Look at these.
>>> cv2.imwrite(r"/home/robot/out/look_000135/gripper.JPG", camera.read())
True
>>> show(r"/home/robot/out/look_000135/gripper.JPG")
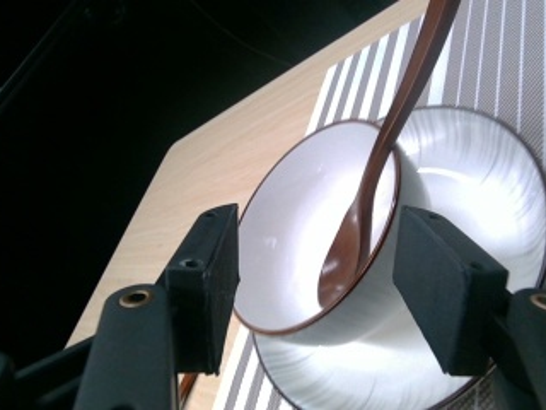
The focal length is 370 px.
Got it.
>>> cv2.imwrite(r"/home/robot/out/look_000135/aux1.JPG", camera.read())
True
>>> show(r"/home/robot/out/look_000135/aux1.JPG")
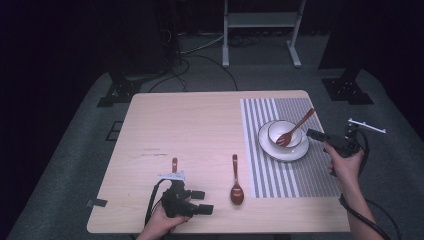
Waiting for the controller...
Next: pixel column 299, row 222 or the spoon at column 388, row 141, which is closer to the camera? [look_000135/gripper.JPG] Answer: The spoon at column 388, row 141.
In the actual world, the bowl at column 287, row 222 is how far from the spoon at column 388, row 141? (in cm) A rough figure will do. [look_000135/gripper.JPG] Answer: 9 cm.
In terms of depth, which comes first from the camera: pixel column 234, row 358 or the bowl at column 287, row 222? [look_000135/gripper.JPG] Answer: The bowl at column 287, row 222.
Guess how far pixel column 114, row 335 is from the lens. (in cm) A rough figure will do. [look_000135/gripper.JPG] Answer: 6 cm.
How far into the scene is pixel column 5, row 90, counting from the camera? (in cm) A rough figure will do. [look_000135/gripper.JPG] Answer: 109 cm.
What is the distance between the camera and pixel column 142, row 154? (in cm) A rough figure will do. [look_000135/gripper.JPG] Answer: 139 cm.
